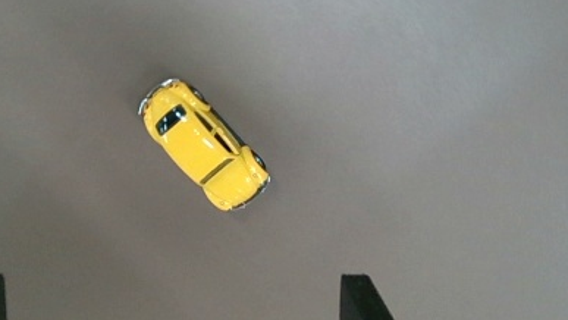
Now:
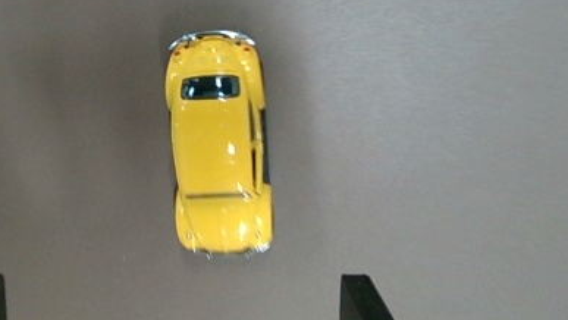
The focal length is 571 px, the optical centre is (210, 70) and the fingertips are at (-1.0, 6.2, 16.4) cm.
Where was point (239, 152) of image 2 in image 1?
[210, 140]
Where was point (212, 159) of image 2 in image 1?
[200, 153]
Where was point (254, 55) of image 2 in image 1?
[185, 85]
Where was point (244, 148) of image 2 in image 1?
[210, 137]
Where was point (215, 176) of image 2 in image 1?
[208, 161]
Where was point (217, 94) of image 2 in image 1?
[180, 118]
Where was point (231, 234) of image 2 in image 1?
[243, 187]
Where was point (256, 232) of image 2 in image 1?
[255, 175]
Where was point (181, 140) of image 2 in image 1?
[177, 156]
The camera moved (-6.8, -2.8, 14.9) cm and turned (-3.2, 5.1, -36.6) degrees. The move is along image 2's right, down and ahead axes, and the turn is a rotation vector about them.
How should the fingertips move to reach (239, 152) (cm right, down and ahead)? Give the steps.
Same point in image 1: (210, 140)
Lens distortion: small
With the camera's turn undone = (210, 140) rotated by (3.2, -5.1, 36.6) degrees = (130, 81)
Parallax in x = 130 − 239 = -109 px
Pixels from centre = 130 − 210 = -80 px
Depth = (focal length × move right − pixels from centre × move ahead) ÷ parallax = (571 × (-6.8) − (-80) × 14.9) ÷ (-109) = (-3882.8 − (-1192)) ÷ (-109) = -2690.8 ÷ (-109) = 24.7 cm
Right of the camera = (x − centre x) × depth ÷ focal length = (239 − 210) × 24.7 ÷ 571 = 1.3 cm
Down from the camera = (y − centre y) × depth ÷ focal length = (152 − 70) × 24.7 ÷ 571 = 3.5 cm
Offset = (right, down, depth) − fingertips = (1.3, 3.5, 24.7) − (-1.0, 6.2, 16.4) = (2.3, -2.7, 8.3) cm
Is that point where the fingertips would close? no
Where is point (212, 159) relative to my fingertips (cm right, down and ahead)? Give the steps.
Same point in image 1: (200, 153)
Lens distortion: small
With the camera's turn undone = (200, 153) rotated by (3.2, -5.1, 36.6) degrees = (115, 85)
Parallax in x = 115 − 212 = -97 px
Pixels from centre = 115 − 210 = -95 px
Depth = (focal length × move right − pixels from centre × move ahead) ÷ parallax = (571 × (-6.8) − (-95) × 14.9) ÷ (-97) = (-3882.8 − (-1415.5)) ÷ (-97) = -2467.3 ÷ (-97) = 25.4 cm
Right of the camera = (x − centre x) × depth ÷ focal length = (212 − 210) × 25.4 ÷ 571 = 0.1 cm
Down from the camera = (y − centre y) × depth ÷ focal length = (159 − 70) × 25.4 ÷ 571 = 4.0 cm
Offset = (right, down, depth) − fingertips = (0.1, 4.0, 25.4) − (-1.0, 6.2, 16.4) = (1.1, -2.2, 9.0) cm
Is that point where the fingertips would close? no
